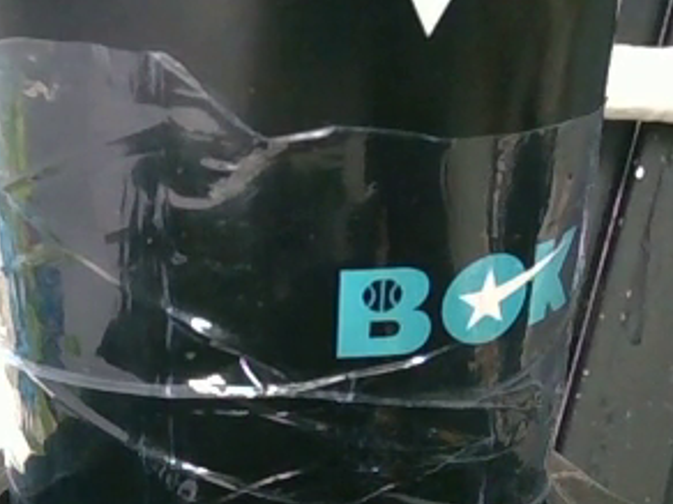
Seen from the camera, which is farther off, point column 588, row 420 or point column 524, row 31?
point column 588, row 420
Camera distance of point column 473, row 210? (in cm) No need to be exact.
7
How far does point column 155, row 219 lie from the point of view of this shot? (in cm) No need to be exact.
7
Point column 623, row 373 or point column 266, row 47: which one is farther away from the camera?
point column 623, row 373
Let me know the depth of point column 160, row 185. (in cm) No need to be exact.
7
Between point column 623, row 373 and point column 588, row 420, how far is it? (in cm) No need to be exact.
2
